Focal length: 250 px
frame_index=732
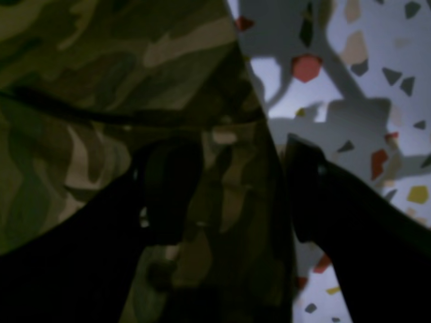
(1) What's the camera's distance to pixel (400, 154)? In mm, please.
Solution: 129
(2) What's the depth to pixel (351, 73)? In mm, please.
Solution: 119
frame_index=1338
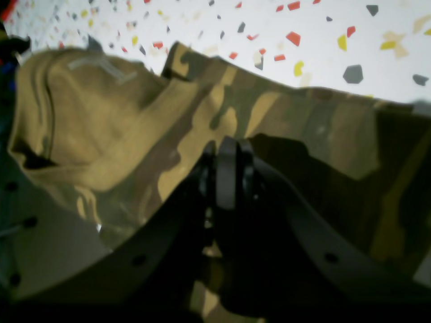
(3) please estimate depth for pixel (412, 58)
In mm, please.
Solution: 159
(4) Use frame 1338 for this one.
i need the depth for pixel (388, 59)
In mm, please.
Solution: 167
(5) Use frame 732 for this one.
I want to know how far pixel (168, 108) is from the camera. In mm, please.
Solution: 109
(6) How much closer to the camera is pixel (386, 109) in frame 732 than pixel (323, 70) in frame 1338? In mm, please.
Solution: 64
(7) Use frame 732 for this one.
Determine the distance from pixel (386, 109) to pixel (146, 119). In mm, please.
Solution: 122
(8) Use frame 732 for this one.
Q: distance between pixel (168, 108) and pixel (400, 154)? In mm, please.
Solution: 126
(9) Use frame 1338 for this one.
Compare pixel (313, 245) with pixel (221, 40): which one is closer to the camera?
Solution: pixel (313, 245)
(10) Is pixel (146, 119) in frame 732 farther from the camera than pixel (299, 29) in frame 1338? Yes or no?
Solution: no
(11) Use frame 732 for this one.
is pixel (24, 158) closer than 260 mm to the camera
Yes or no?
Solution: yes
